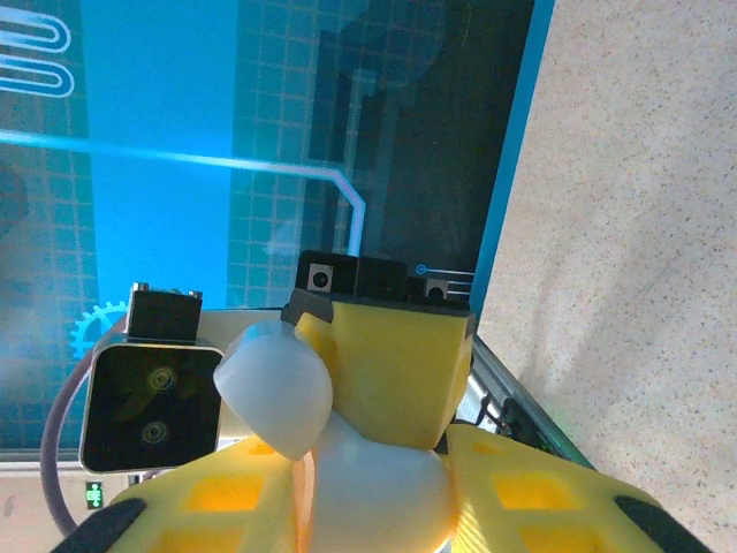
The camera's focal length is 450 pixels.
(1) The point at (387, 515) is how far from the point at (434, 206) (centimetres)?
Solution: 68.9 centimetres or so.
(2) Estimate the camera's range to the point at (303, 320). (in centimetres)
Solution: The camera is 8.5 centimetres from the point at (303, 320).
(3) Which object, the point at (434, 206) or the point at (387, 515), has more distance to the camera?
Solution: The point at (434, 206) is further.
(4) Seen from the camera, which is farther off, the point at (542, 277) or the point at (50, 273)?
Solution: The point at (50, 273) is the more distant one.
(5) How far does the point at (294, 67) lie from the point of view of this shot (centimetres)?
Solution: I'd estimate 63.2 centimetres.
